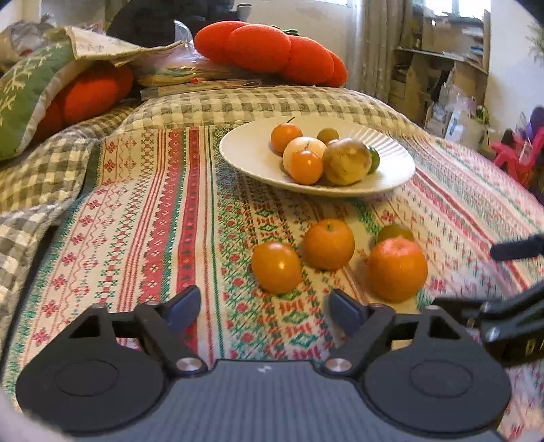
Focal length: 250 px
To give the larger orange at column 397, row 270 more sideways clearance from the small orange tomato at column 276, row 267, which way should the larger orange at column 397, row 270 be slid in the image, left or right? right
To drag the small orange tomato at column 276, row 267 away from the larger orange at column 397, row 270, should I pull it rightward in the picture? no
